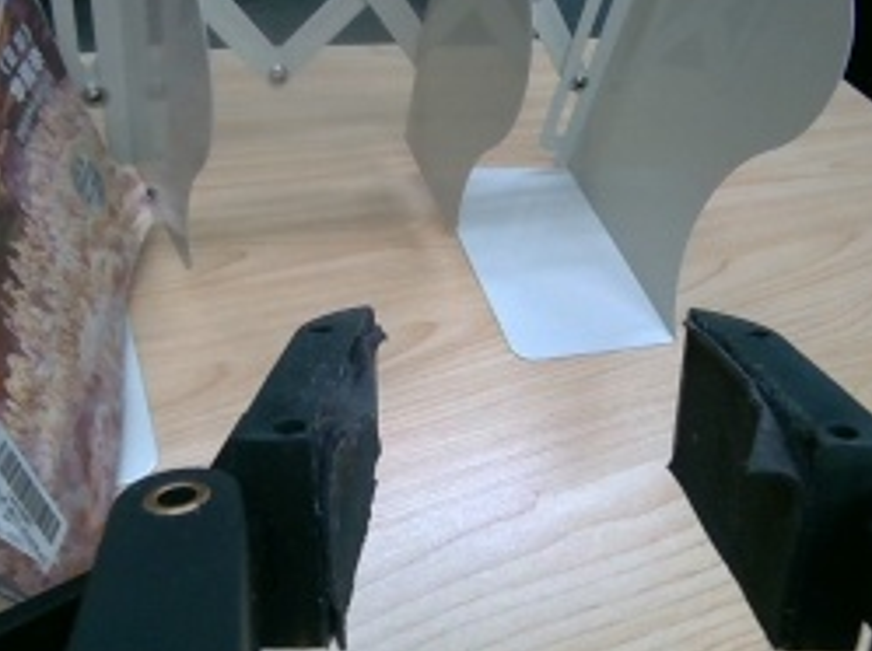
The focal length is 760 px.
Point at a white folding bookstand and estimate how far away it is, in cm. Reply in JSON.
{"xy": [705, 75], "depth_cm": 32.8}
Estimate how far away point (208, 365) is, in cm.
29.7
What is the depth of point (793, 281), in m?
0.419
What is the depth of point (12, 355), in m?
0.216
